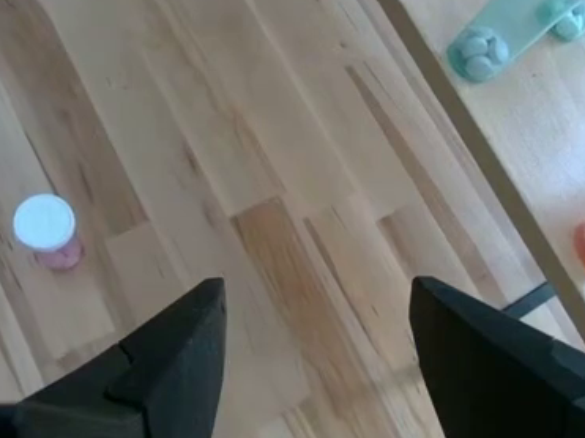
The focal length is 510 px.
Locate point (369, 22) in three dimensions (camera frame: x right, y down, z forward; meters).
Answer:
(0.061, -0.156, 0.404)

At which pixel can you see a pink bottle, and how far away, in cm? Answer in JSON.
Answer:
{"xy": [48, 229], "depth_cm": 23.2}

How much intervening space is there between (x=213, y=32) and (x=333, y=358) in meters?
0.238

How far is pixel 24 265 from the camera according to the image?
281 millimetres

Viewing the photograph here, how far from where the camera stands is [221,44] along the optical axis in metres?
0.359

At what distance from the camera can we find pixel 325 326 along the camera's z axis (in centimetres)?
32.3

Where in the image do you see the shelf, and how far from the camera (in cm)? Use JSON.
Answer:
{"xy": [521, 163], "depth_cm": 20.9}

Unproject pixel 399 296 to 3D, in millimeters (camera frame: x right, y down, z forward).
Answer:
(71, 52, 344)

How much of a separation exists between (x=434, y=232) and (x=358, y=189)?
0.206 feet

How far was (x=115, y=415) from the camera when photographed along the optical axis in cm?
5.3

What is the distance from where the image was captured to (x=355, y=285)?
337 millimetres

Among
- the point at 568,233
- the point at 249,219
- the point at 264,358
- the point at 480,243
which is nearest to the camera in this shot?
the point at 568,233

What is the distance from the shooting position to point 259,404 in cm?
29.9

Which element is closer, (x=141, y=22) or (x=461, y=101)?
(x=461, y=101)

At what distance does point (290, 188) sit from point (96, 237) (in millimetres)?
127

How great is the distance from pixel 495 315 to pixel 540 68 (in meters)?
0.182

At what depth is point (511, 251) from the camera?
382mm

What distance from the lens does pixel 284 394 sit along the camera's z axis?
0.998 feet

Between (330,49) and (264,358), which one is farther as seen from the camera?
(330,49)
